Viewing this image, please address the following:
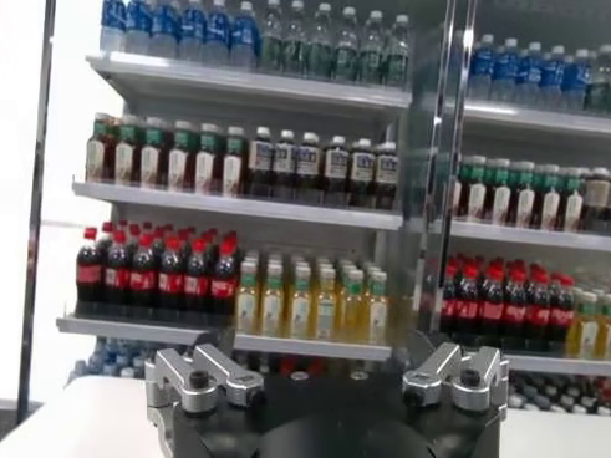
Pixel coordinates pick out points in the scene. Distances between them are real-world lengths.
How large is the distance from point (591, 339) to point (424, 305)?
1.833ft

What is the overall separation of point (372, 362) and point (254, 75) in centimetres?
87.9

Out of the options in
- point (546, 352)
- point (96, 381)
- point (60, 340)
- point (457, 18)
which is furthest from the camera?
point (60, 340)

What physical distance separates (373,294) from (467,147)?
2.153 feet

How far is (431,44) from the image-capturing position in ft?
3.499

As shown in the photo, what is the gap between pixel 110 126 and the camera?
3.531 feet

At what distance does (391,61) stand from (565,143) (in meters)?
0.682

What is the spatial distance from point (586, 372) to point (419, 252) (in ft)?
2.076

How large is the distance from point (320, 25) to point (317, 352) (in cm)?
89.6

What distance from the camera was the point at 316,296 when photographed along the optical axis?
1.111m

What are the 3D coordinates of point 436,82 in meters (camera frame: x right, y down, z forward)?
(0.321, -0.359, 1.019)

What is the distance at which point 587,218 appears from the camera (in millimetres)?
1211

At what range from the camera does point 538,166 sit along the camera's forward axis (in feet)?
3.979

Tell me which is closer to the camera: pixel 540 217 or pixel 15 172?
pixel 540 217

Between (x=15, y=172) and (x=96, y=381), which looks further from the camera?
(x=15, y=172)

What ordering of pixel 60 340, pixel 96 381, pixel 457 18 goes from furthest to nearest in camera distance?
pixel 60 340 > pixel 457 18 > pixel 96 381

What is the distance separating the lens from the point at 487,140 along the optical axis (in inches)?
55.44

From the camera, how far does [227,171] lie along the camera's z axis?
3.614 ft

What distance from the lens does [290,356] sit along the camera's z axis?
48.06 inches

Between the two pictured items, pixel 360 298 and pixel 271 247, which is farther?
pixel 271 247

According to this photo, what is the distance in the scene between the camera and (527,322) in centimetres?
116.3

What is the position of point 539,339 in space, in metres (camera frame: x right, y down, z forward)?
(0.668, 0.314, 1.175)

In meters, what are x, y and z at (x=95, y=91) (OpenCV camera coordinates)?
(-0.791, -0.516, 1.525)
